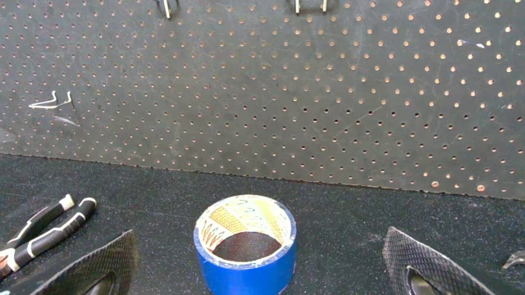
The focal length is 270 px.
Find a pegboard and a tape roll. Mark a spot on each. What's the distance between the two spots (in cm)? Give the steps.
Pegboard: pixel (363, 93), depth ≈ 31.5 cm
Tape roll: pixel (247, 222), depth ≈ 29.6 cm
Difference in the image plane ≈ 19.9 cm
Depth difference = 31.5 - 29.6 = 1.9 cm
Straight-line distance = sqrt(difference in the image plane^2 + depth difference^2) = sqrt(19.9^2 + 1.9^2) = 20.0 cm
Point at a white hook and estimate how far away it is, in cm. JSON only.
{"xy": [35, 106], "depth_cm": 42.4}
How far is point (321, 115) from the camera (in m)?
0.336
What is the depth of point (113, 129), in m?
0.412
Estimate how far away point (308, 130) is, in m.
0.348
